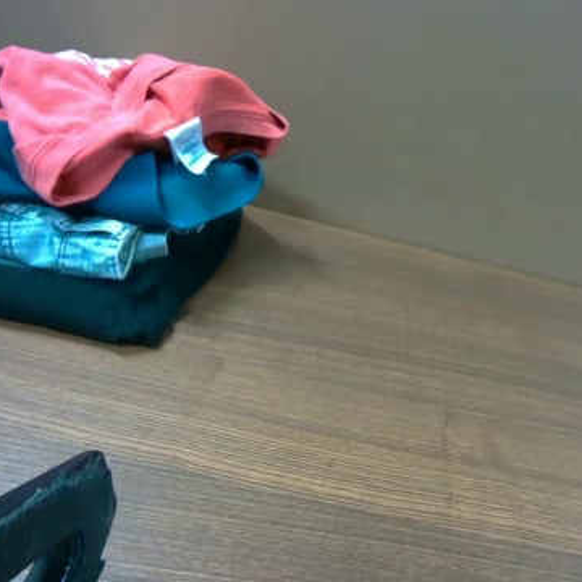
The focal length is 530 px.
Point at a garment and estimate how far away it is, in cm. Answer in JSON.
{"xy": [117, 312], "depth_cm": 35.4}
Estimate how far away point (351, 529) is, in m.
0.283
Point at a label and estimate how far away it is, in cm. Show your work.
Location: (193, 154)
Opposite edges: (181, 125), (203, 172)
Apparent size = √((203 - 181)² + (172 - 125)²) = 52 px
True size ≈ 3.7 cm
Distance from the camera = focal length · true size / apparent size = 530 · 3.7 / 52 = 37.7 cm
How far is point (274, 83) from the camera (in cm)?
54.8
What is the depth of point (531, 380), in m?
0.448
